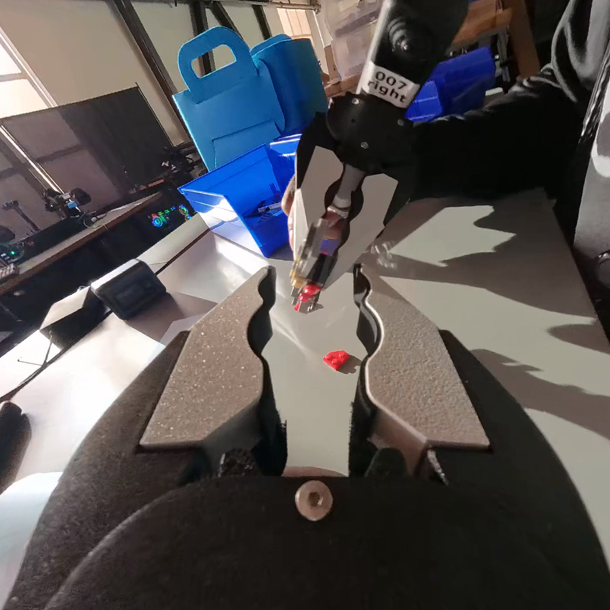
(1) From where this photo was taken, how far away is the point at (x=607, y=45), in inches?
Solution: The camera is 8.2 in from the point at (x=607, y=45).
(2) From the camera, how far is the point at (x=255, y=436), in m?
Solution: Roughly 0.074 m from the viewpoint.
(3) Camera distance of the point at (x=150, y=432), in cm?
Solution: That's 6.6 cm.
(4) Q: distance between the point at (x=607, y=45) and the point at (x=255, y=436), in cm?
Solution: 35.1 cm
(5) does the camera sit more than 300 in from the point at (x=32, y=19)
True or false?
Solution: false
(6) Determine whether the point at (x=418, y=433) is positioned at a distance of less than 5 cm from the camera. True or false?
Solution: false
